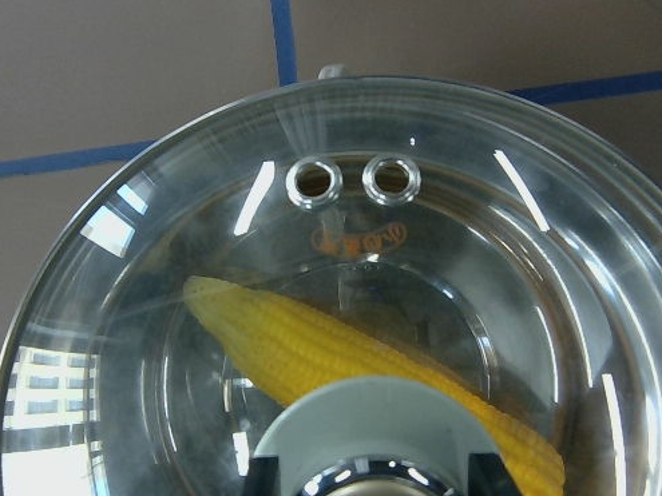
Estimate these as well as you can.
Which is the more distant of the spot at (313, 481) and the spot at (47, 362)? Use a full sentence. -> Between the spot at (313, 481) and the spot at (47, 362), the more distant from the lens is the spot at (47, 362).
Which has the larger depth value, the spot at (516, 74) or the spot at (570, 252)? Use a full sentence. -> Ranking the spot at (516, 74) and the spot at (570, 252) by depth, the farther comes out as the spot at (516, 74).
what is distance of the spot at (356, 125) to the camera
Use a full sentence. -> The spot at (356, 125) sits 21.7 cm from the camera.
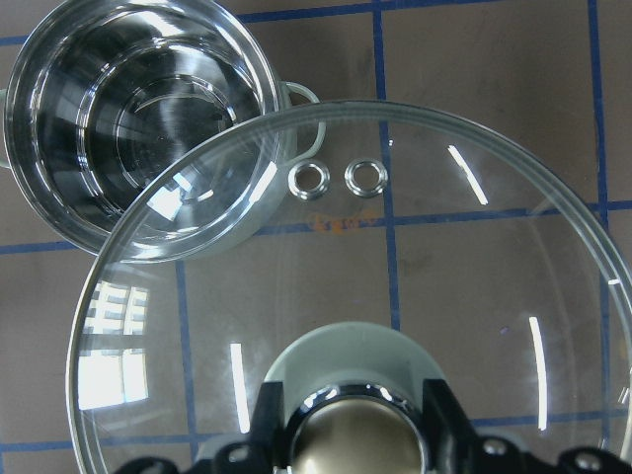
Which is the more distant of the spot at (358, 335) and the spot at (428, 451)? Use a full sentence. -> Between the spot at (358, 335) and the spot at (428, 451), the more distant from the lens is the spot at (358, 335).
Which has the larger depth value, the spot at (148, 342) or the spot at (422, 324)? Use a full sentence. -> Ranking the spot at (148, 342) and the spot at (422, 324) by depth, the farther comes out as the spot at (422, 324).
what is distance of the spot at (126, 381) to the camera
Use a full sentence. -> The spot at (126, 381) sits 21.3 cm from the camera.
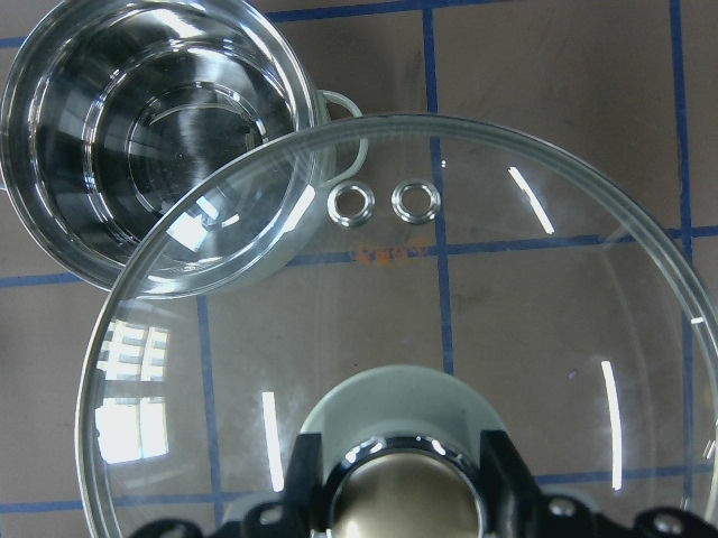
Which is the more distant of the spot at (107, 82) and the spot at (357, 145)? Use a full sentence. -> Between the spot at (107, 82) and the spot at (357, 145), the more distant from the lens is the spot at (107, 82).
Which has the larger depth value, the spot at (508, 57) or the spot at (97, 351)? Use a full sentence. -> Ranking the spot at (508, 57) and the spot at (97, 351) by depth, the farther comes out as the spot at (508, 57).
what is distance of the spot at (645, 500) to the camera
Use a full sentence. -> The spot at (645, 500) sits 44.0 cm from the camera.
